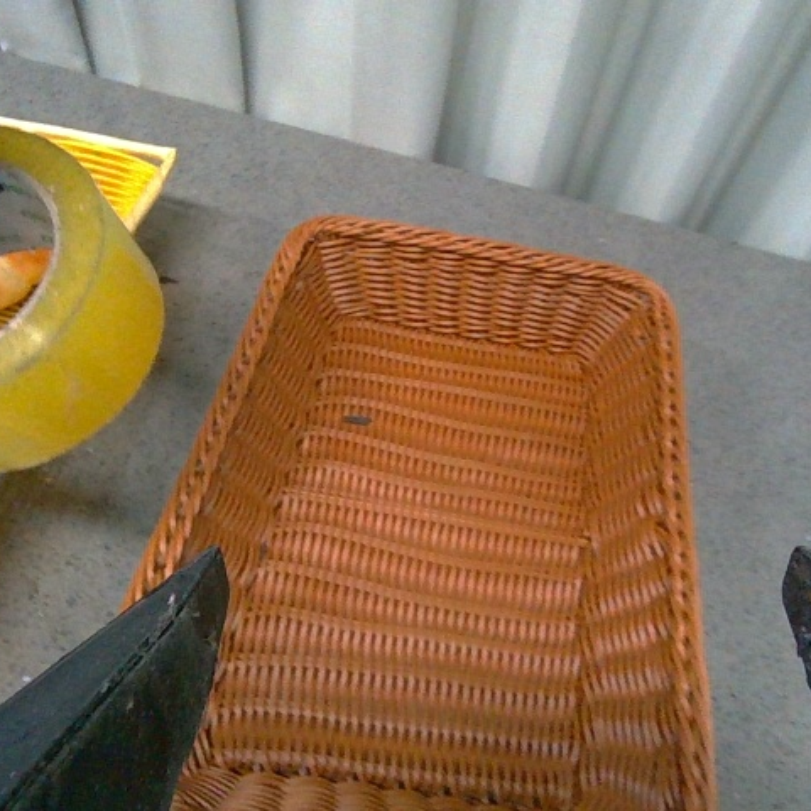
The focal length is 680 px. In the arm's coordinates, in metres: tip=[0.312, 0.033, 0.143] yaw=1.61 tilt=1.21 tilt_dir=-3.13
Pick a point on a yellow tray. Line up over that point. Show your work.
Yellow tray: pixel (127, 169)
Going straight down, the gripper lands: below the image
Gap right in the image ≈ -0.202 m
Gap up in the image ≈ 0.357 m
Image right, in the arm's axes = (cos(yaw), sin(yaw)) = (cos(1.61), sin(1.61)) = (-0.039, 0.999)
Image up, in the arm's axes = (-sin(yaw), cos(yaw)) = (-0.999, -0.039)
Move = gap right * image right + gap up * image up = -0.202 * (-0.039, 0.999) + 0.357 * (-0.999, -0.039) = (-0.349, -0.216) m
New position = tip + move = (0.312, 0.033) + (-0.349, -0.216) = (-0.037, -0.183) m
Distance to move = sqrt((-0.349)^2 + (-0.216)^2) = 0.410 m
Lined up before the move (within 0.02 m)? 0.410 >= 0.02, so no
